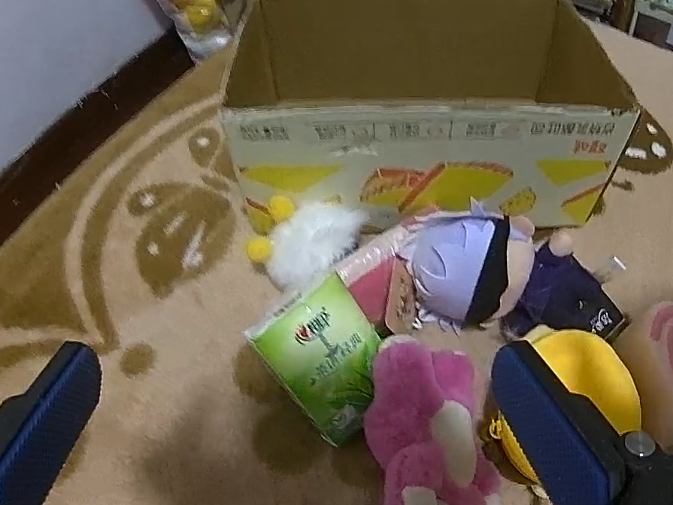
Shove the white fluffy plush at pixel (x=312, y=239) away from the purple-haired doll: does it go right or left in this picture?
left
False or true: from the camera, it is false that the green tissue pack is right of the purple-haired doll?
true
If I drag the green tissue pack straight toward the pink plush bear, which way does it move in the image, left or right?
right
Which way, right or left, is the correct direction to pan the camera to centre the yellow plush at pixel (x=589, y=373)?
right
